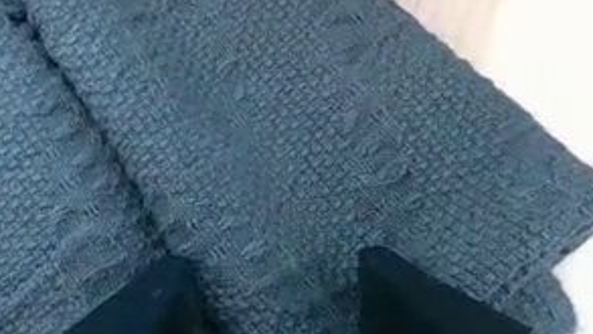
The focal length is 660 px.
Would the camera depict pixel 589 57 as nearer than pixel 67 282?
No

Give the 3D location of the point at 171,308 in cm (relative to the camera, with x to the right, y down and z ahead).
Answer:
(-1.6, 1.8, 8.2)

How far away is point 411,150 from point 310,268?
3.0cm

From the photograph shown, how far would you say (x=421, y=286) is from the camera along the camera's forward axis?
3.68 inches

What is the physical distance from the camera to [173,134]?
119mm

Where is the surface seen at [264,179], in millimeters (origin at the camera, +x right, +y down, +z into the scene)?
(-6, 2, 119)

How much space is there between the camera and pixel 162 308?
80 millimetres

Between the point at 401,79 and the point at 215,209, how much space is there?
45 mm

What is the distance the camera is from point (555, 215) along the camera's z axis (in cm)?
12.2

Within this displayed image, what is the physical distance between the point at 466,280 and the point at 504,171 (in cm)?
2.2

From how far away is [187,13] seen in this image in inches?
5.12

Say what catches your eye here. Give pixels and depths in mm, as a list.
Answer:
- towel [278,290]: 111 mm

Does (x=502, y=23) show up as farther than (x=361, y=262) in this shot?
Yes

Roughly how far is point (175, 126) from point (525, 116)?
0.066 metres

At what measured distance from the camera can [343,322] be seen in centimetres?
11.2

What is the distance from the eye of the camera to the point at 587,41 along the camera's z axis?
15.9 centimetres

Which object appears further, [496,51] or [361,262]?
[496,51]

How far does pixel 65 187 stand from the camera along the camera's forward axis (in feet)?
0.387
